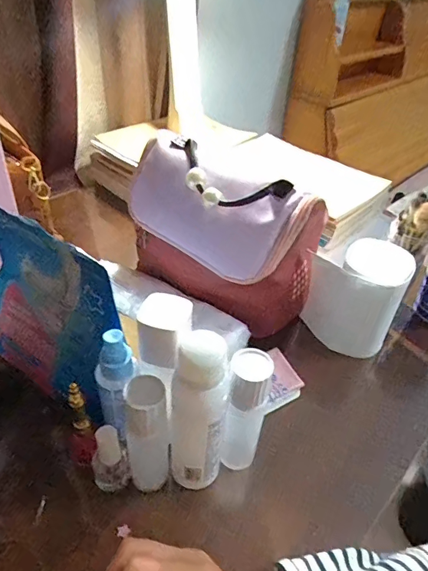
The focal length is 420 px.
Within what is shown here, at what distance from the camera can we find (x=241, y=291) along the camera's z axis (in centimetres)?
51.6

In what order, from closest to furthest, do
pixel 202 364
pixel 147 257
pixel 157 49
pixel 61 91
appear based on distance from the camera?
pixel 202 364, pixel 147 257, pixel 61 91, pixel 157 49

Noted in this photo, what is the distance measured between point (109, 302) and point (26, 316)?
0.141 meters

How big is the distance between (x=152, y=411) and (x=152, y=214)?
0.276 meters

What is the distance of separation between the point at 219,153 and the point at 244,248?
0.589 meters

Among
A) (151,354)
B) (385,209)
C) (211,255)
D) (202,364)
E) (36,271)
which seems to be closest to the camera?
(202,364)

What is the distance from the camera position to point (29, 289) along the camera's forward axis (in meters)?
0.437

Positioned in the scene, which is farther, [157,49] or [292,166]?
[292,166]

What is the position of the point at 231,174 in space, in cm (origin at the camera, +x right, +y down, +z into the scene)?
(4.3, -26.8, 102.4)

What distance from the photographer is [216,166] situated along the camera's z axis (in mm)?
1037

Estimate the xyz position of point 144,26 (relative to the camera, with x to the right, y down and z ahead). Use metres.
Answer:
(-0.125, -0.462, 0.757)

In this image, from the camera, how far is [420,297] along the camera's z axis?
1.940 feet

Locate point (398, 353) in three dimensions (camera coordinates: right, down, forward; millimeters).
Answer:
(287, 105, 659)

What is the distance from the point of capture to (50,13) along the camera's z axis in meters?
0.626

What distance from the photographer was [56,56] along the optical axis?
67.7cm

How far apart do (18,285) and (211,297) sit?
225 millimetres

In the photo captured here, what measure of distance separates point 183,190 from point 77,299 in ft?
0.609

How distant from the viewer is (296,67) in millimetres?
1276

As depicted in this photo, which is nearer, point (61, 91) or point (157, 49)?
point (61, 91)

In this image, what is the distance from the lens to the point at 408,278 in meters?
0.459

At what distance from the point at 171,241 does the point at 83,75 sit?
42.2 cm

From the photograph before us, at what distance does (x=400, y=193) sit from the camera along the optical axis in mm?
1496

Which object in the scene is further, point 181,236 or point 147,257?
point 147,257
